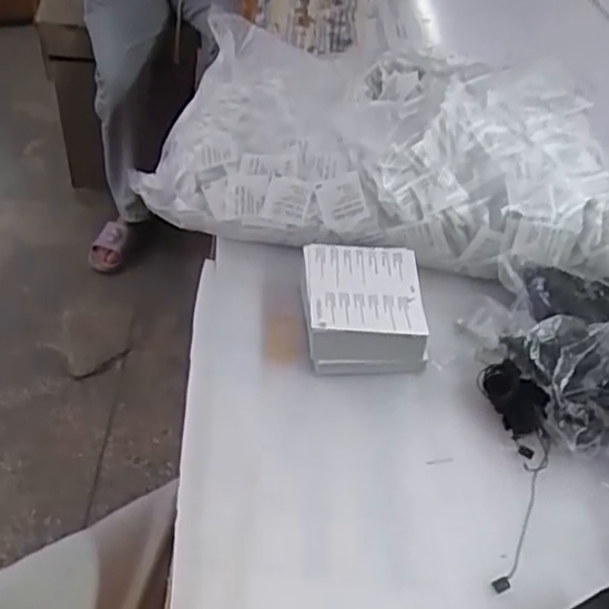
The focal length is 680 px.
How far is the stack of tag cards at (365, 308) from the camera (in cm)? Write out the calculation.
Endpoints: (365, 247), (365, 373)
Actual size ≈ 10.5 cm
Apparent size = 373 - 247 = 126 px
Depth = focal length * actual size / apparent size = 680 * 10.5 / 126 = 56.7 cm
